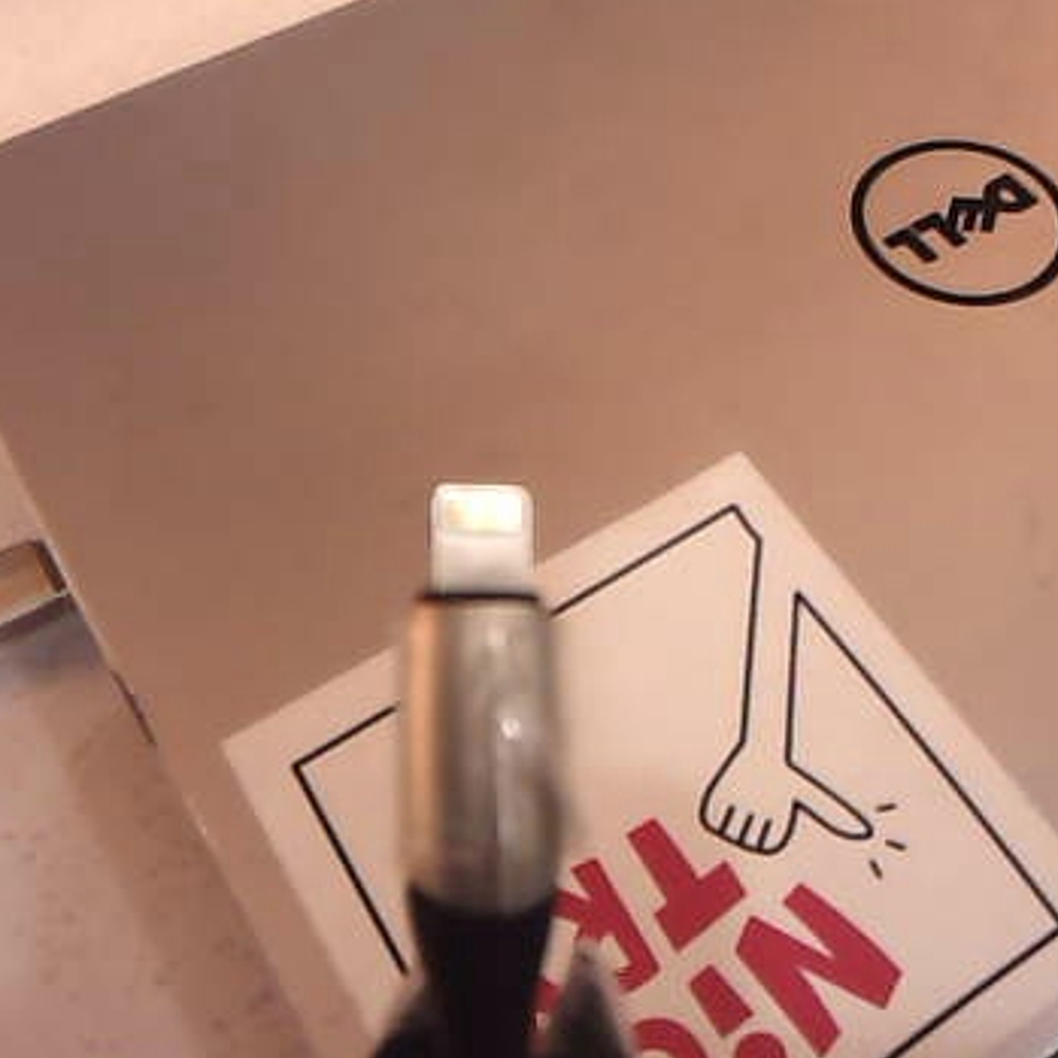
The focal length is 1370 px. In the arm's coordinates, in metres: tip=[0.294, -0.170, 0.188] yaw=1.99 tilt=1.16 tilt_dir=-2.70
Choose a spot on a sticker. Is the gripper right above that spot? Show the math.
Sticker: pixel (710, 877)
Spot straight below the gripper: below the picture
Offset right in the picture ≈ 0.016 m
Offset up in the picture ≈ 0.040 m
Picture right, in the arm's axes = (cos(yaw), sin(yaw)) = (cos(1.99), sin(1.99)) = (-0.407, 0.913)
Picture up, in the arm's axes = (-sin(yaw), cos(yaw)) = (-0.913, -0.407)
Move = offset right · picture right + offset up · picture up = 0.016 · (-0.407, 0.913) + 0.040 · (-0.913, -0.407) = (-0.043, -0.002) m
Target = tip + move = (0.294, -0.170) + (-0.043, -0.002) = (0.251, -0.172) m
Distance to move = √((-0.043)² + (-0.002)²) = 0.043 m
Lined up (within 0.02 m)? 0.043 ≥ 0.02, so no
